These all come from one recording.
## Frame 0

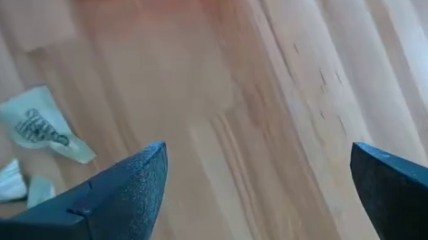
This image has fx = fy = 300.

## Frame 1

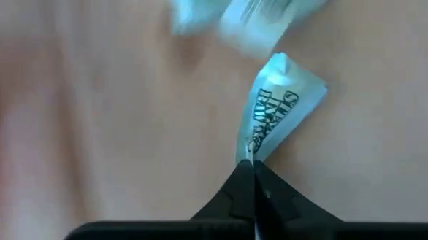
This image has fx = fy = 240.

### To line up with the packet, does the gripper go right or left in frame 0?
left

